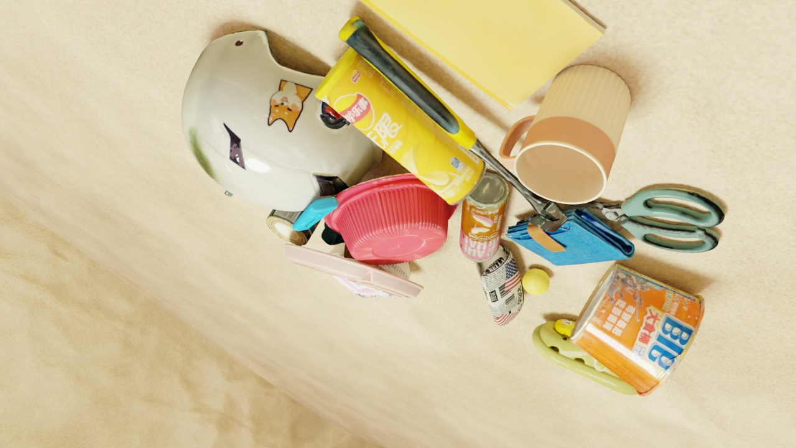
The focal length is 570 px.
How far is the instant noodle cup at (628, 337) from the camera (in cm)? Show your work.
Opposite edges: (699, 295), (638, 394)
Physical span across the line of sight ≈ 15.1 cm
Span in the image = √((699 - 638)² + (394 - 295)²) = 116 px
Distance from the camera = focal length × physical span / span in the image = 570 × 15.1 / 116 = 74.2 cm
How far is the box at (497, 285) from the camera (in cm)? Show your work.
Opposite edges: (502, 245), (502, 325)
Physical span across the line of sight ≈ 12.4 cm
Span in the image = 325 - 245 = 80 px
Distance from the camera = focal length × physical span / span in the image = 570 × 12.4 / 80 = 88.3 cm
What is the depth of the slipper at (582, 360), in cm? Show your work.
Opposite edges: (547, 321), (628, 395)
Physical span across the line of sight ≈ 17.9 cm
Span in the image = √((628 - 547)² + (395 - 321)²) = 110 px
Distance from the camera = focal length × physical span / span in the image = 570 × 17.9 / 110 = 92.8 cm
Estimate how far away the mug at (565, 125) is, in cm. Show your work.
Opposite edges: (589, 64), (544, 198)
Physical span across the line of sight ≈ 13.5 cm
Span in the image = √((589 - 544)² + (198 - 64)²) = 141 px
Distance from the camera = focal length × physical span / span in the image = 570 × 13.5 / 141 = 54.6 cm
